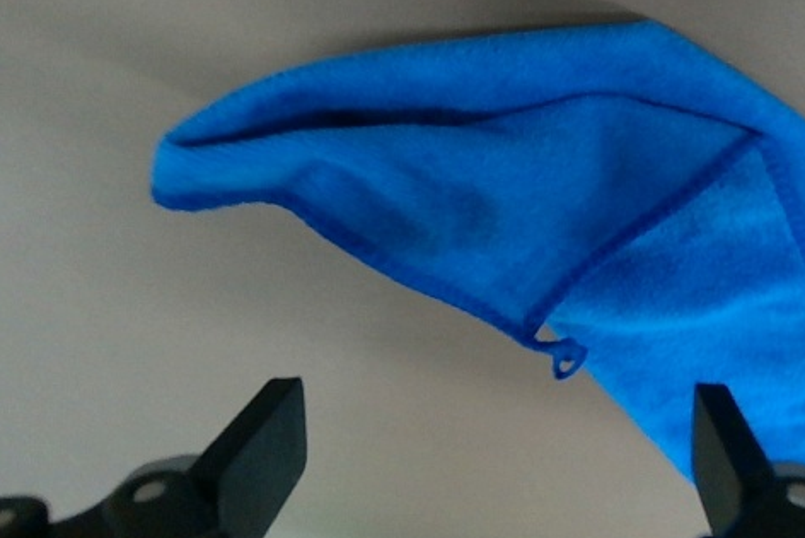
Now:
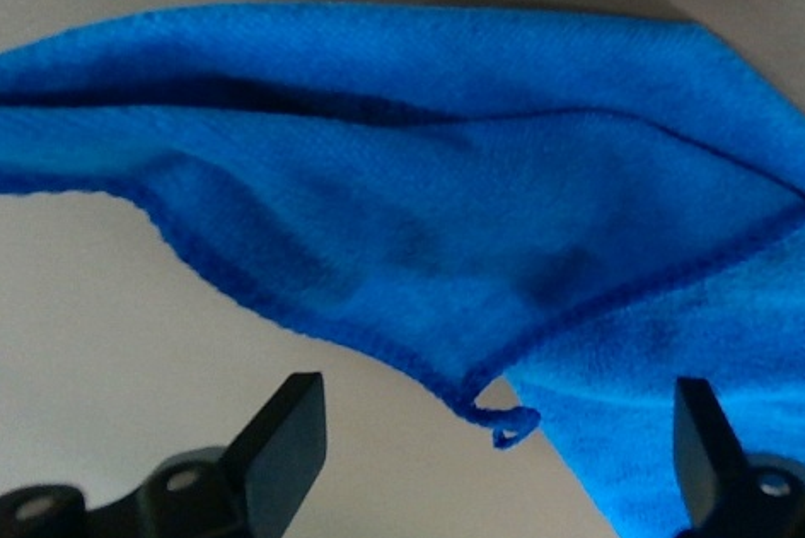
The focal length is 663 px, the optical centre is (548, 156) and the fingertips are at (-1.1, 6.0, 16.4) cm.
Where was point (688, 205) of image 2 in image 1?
[666, 151]
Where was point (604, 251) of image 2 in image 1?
[614, 202]
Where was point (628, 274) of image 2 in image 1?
[634, 213]
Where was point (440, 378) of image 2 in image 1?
[507, 320]
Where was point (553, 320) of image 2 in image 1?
[584, 261]
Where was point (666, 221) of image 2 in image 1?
[653, 165]
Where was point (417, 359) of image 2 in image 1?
[487, 307]
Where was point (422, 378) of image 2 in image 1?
[493, 321]
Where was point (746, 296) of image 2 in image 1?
[727, 220]
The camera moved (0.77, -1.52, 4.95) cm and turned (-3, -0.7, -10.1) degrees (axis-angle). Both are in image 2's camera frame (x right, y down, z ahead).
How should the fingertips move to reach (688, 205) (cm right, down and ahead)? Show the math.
Same point in image 1: (666, 151)
Lens distortion: small
Corrected for the turn = (666, 151) rotated by (3, 0.7, 10.1) degrees = (677, 138)
Disparity in y = 138 - 205 = -67 px
Pixels from centre = 138 - 156 = -18 px
Depth = (focal length · move down - pixels from centre · move ahead) / disparity = (663 · (-1.52) - (-18) · 4.95) / (-67) = (-1007.76 - (-89.1)) / (-67) = -918.66 / (-67) = 13.7 cm
Right of the camera = (x - centre x) · depth / focal length = (688 - 548) · 13.7 / 663 = 2.9 cm
Down from the camera = (y - centre y) · depth / focal length = (205 - 156) · 13.7 / 663 = 1.0 cm
Offset = (right, down, depth) - fingertips = (2.9, 1.0, 13.7) - (-1.1, 6.0, 16.4) = (4.0, -5.0, -2.7) cm
Between the fingers? no
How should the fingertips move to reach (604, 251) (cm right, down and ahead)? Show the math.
Same point in image 1: (614, 202)
Lens distortion: small
Corrected for the turn = (614, 202) rotated by (3, 0.7, 10.1) degrees = (616, 179)
Disparity in y = 179 - 251 = -72 px
Pixels from centre = 179 - 156 = 23 px
Depth = (focal length · move down - pixels from centre · move ahead) / disparity = (663 · (-1.52) - 23 · 4.95) / (-72) = (-1007.76 - 113.85) / (-72) = -1121.61 / (-72) = 15.6 cm
Right of the camera = (x - centre x) · depth / focal length = (604 - 548) · 15.6 / 663 = 1.3 cm
Down from the camera = (y - centre y) · depth / focal length = (251 - 156) · 15.6 / 663 = 2.2 cm
Offset = (right, down, depth) - fingertips = (1.3, 2.2, 15.6) - (-1.1, 6.0, 16.4) = (2.4, -3.8, -0.8) cm
Between the fingers? no
